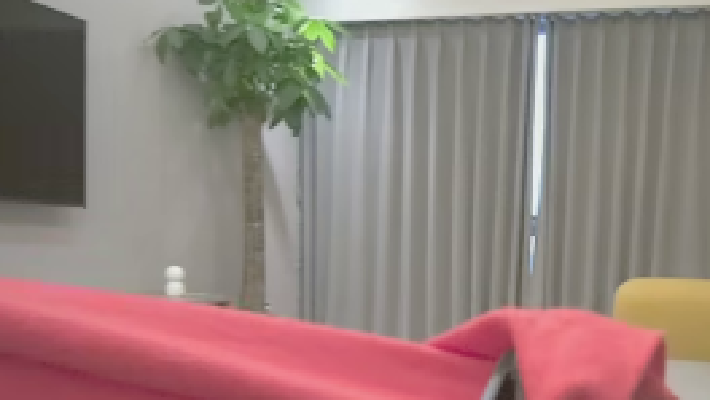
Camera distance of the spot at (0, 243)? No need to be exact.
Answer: About 9ft from the camera.
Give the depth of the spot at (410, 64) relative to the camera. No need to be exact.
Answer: The camera is 13ft from the spot at (410, 64).
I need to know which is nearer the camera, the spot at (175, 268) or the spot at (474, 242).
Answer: Pretty sure it's the spot at (175, 268).
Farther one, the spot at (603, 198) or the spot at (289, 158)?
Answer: That would be the spot at (289, 158).
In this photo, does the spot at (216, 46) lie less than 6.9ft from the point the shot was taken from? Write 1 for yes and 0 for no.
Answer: 0
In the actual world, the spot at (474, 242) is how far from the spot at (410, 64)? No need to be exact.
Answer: Around 4ft, point to point.
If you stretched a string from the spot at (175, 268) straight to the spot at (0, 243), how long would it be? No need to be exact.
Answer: The distance is about 2ft.
